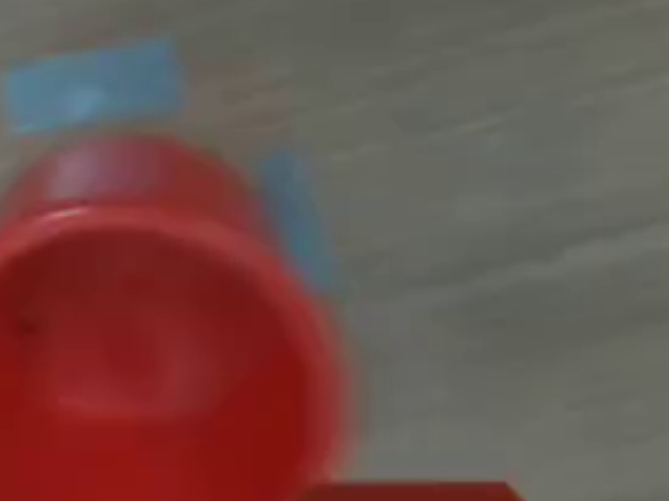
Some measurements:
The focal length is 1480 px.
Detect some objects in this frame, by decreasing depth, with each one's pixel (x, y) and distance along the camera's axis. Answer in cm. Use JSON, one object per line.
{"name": "blue tape", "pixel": [283, 181], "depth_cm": 37.5}
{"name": "blue tape", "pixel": [139, 81], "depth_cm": 36.9}

